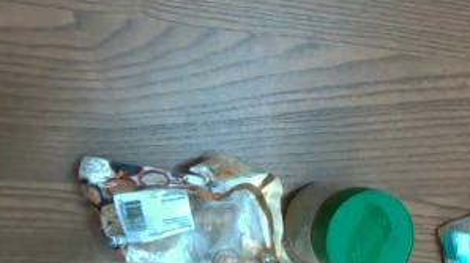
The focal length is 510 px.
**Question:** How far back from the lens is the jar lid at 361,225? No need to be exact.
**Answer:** 34 cm

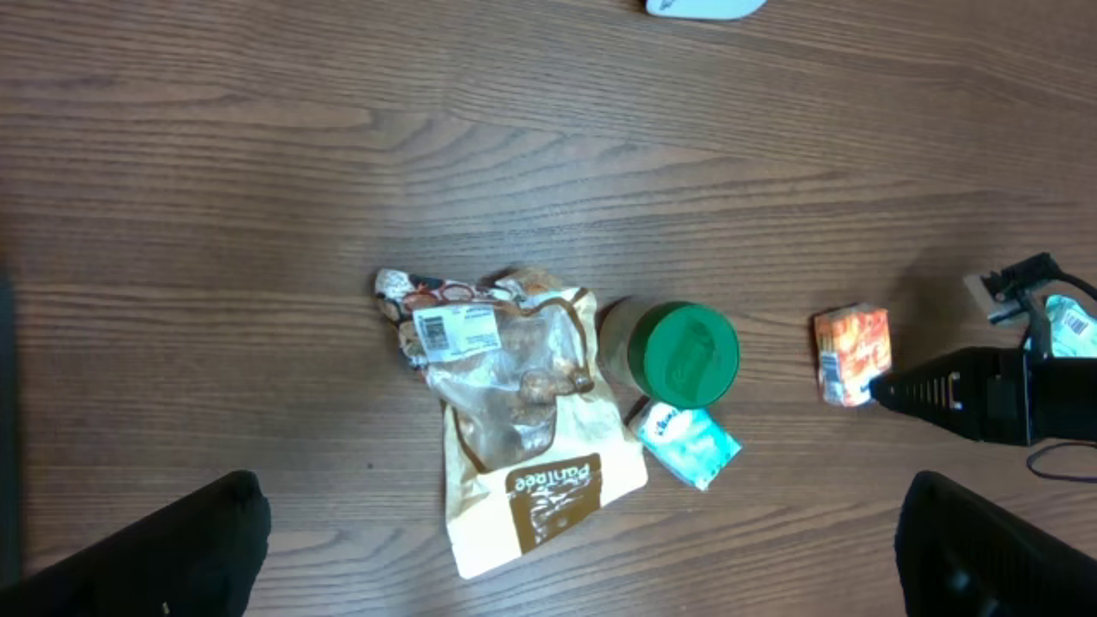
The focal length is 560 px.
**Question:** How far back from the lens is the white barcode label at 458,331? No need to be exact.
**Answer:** 35 cm

